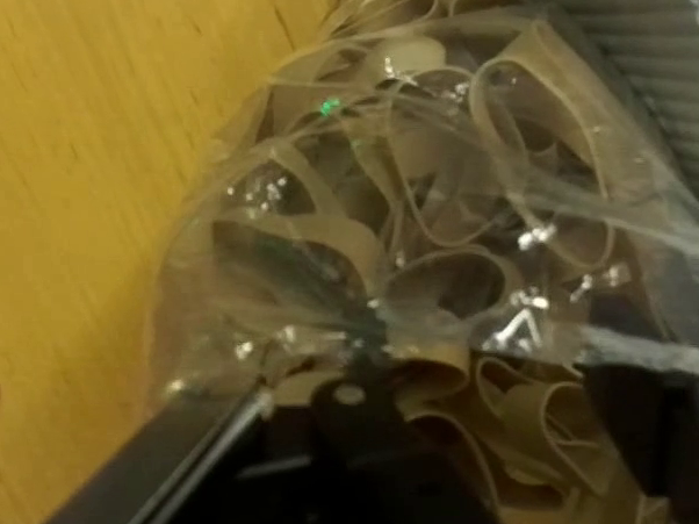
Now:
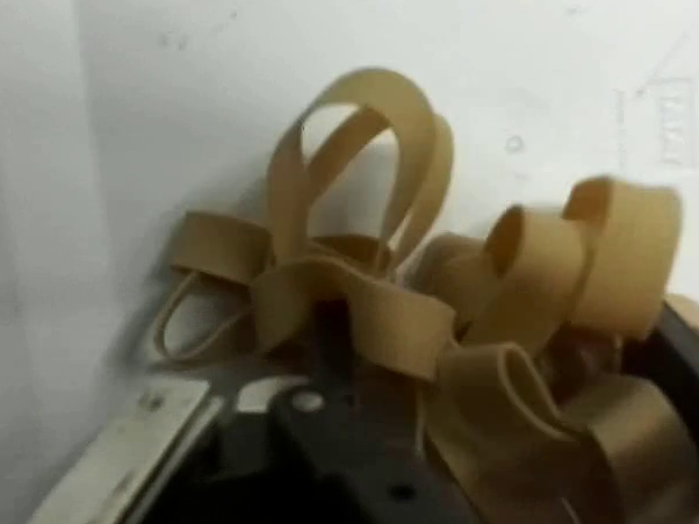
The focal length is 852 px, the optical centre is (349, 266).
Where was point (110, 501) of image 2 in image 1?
on the gripper
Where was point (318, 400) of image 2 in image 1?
on the gripper
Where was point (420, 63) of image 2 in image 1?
out of view
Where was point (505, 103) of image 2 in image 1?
out of view
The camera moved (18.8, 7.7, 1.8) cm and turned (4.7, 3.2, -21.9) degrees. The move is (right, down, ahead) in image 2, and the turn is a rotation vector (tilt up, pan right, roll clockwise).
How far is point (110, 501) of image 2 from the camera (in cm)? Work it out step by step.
Same point in image 1: it moves with the camera, so can't triangulate
Estimated depth ~ 9.9 cm
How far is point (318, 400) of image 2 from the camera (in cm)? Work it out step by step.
Same point in image 1: it moves with the camera, so can't triangulate
Estimated depth ~ 12.0 cm
